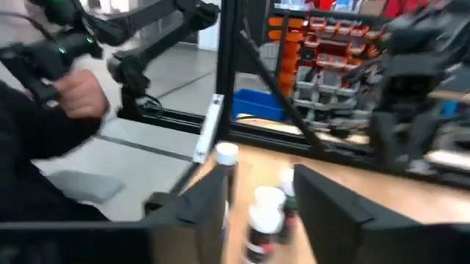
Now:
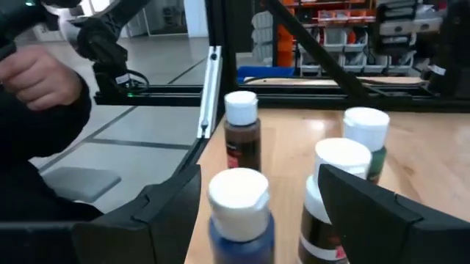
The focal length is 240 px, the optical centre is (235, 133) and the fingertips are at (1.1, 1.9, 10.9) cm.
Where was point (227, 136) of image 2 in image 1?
[214, 171]
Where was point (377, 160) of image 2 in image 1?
[291, 202]
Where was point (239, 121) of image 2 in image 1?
[224, 162]
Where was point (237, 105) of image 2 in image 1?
[224, 154]
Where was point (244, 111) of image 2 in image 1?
[228, 157]
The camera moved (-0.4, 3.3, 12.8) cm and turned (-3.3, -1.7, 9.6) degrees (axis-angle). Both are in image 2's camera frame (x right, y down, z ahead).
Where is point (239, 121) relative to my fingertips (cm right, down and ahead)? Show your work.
Match in image 1: (224, 162)
Lens distortion: small
Corrected for the turn = (224, 162) rotated by (3.3, 1.7, -9.6) degrees = (235, 149)
Disparity in y = 149 − 121 = 28 px
Pixels from centre = 149 − 133 = 16 px
Depth = (focal length × move down − pixels from centre × move ahead) / disparity = (240 × 3.3 − 16 × 12.8) / 28 = (792 − 204.8) / 28 = 587.2 / 28 = 21.0 cm
Right of the camera = (x − centre x) × depth / focal length = (239 − 235) × 21.0 / 240 = 0.3 cm
Down from the camera = (y − centre y) × depth / focal length = (121 − 133) × 21.0 / 240 = -1.1 cm
Offset = (right, down, depth) − fingertips = (0.3, -1.1, 21.0) − (1.1, 1.9, 10.9) = (-0.8, -3.0, 10.1) cm
Would closing now pinch that exact spot? no
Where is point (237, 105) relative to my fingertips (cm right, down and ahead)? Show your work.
Match in image 1: (224, 154)
Lens distortion: small
Corrected for the turn = (224, 154) rotated by (3.3, 1.7, -9.6) degrees = (234, 141)
Disparity in y = 141 − 105 = 36 px
Pixels from centre = 141 − 133 = 8 px
Depth = (focal length × move down − pixels from centre × move ahead) / disparity = (240 × 3.3 − 8 × 12.8) / 36 = (792 − 102.4) / 36 = 689.6 / 36 = 19.2 cm
Right of the camera = (x − centre x) × depth / focal length = (237 − 235) × 19.2 / 240 = 0.2 cm
Down from the camera = (y − centre y) × depth / focal length = (105 − 133) × 19.2 / 240 = -2.2 cm
Offset = (right, down, depth) − fingertips = (0.2, -2.2, 19.2) − (1.1, 1.9, 10.9) = (-0.9, -4.1, 8.3) cm
Would closing now pinch that exact spot? no
